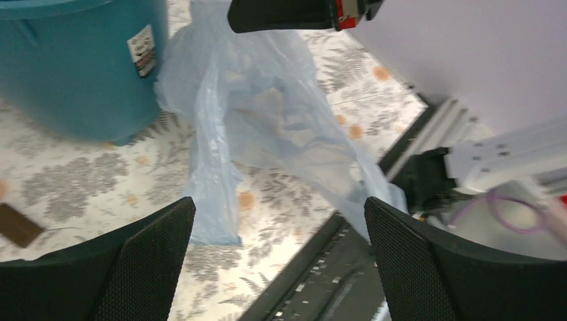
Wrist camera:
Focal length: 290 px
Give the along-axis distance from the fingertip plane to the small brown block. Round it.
~8 centimetres
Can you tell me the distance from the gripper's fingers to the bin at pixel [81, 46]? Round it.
~23 centimetres
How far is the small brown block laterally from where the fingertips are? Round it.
33 centimetres left
